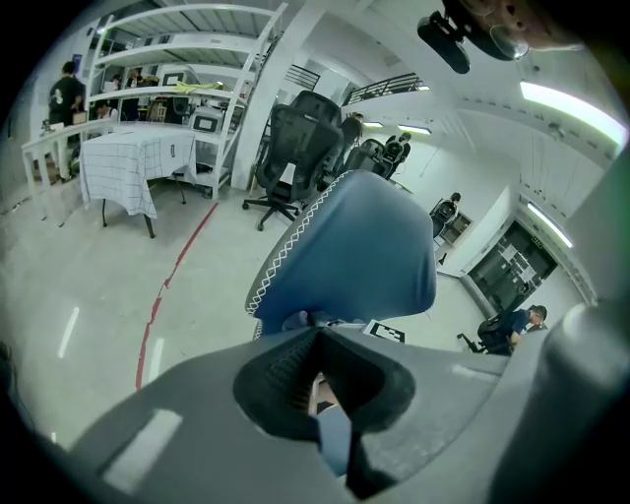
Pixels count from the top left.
Camera distance of the spot at pixel (324, 239)?
A) 0.036 m B) 0.106 m C) 0.062 m D) 0.183 m

D

Give me the direct distance from the spot at pixel (324, 239) to the spot at pixel (314, 174).
A) 2.496 m B) 3.700 m C) 1.136 m D) 1.684 m

C

distance from camera to the spot at pixel (435, 167)?
A) 4.399 m B) 2.586 m

B

which is nearer, the spot at pixel (358, 228) or the spot at pixel (438, 293)
A) the spot at pixel (358, 228) B) the spot at pixel (438, 293)

A

Between the spot at pixel (245, 184) and the spot at pixel (314, 174), what's closest to the camera?
A) the spot at pixel (314, 174) B) the spot at pixel (245, 184)

A

